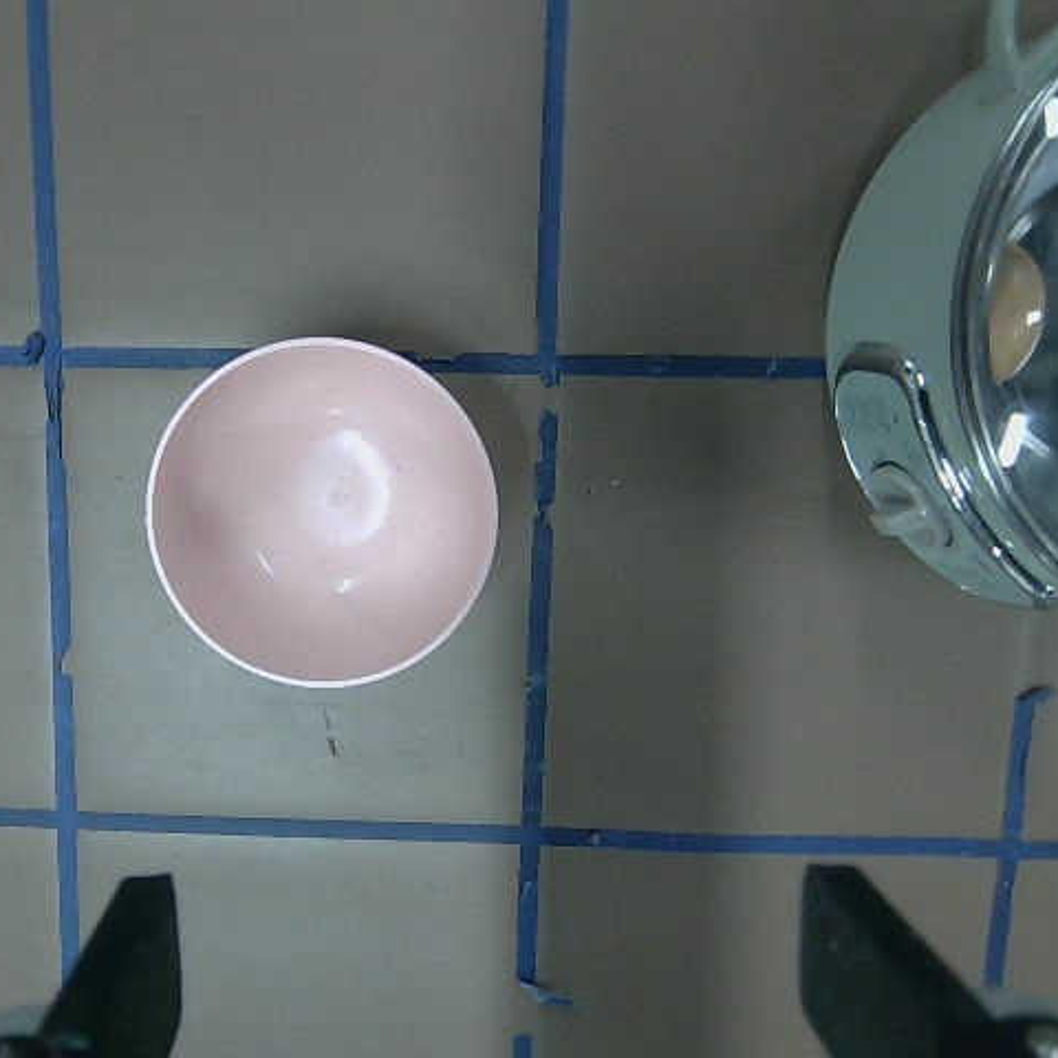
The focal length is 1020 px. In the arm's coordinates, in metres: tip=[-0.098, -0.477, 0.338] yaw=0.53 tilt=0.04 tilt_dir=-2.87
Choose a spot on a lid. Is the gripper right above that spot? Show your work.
Lid: at (1030, 265)
Going straight down, the gripper lands at: (459, 601)
Offset right in the image ~ 0.228 m
Offset up in the image ~ 0.133 m
Image right, in the arm's axes = (cos(yaw), sin(yaw)) = (cos(0.53), sin(0.53)) = (0.863, 0.506)
Image up, in the arm's axes = (-sin(yaw), cos(yaw)) = (-0.506, 0.863)
Move = offset right * image right + offset up * image up = 0.228 * (0.863, 0.506) + 0.133 * (-0.506, 0.863) = (0.129, 0.230) m
Target = tip + move = (-0.098, -0.477) + (0.129, 0.230) = (0.031, -0.247) m
Distance to move = sqrt(0.129**2 + 0.230**2) = 0.264 m
Lined up (within 0.02 m)? 0.264 >= 0.02, so no
